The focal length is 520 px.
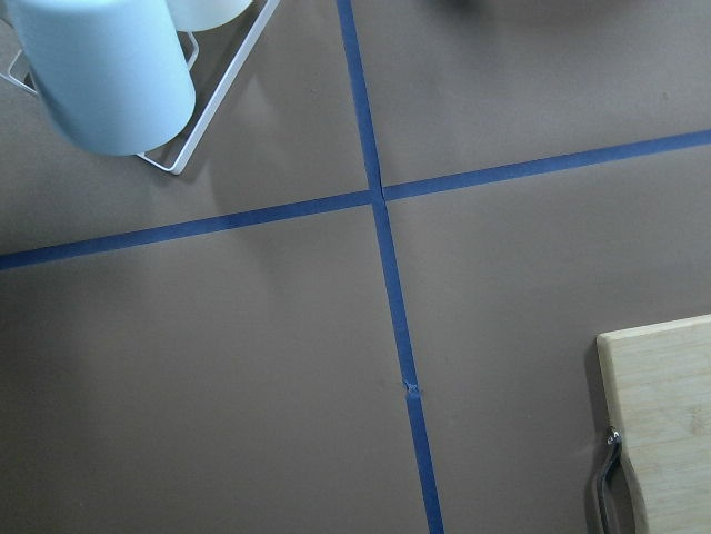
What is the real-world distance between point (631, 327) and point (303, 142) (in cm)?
25.2

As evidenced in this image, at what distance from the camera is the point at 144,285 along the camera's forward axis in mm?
349

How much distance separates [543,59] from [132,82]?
0.855ft

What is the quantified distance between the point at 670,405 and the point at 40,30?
39.3 cm

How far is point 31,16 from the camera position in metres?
0.20

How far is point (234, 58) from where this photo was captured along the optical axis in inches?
13.41

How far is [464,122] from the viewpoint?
0.35m

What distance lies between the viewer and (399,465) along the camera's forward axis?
1.134 feet

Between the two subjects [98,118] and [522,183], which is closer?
[98,118]

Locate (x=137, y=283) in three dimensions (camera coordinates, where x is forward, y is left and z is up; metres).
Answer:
(0.349, 0.148, -0.009)

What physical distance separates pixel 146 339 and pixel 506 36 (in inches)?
12.47

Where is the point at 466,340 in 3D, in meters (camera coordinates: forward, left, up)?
(0.346, -0.074, -0.047)

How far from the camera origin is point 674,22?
1.134 feet

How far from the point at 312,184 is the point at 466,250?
11.2 cm

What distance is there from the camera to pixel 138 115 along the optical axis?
0.790 ft

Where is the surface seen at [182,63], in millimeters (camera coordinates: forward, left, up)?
(255, 85, 102)

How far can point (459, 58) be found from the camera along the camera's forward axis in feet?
1.14

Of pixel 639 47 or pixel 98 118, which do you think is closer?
pixel 98 118

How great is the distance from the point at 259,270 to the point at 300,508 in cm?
16.2

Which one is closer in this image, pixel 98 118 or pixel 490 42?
pixel 98 118

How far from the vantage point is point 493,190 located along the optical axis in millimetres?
347
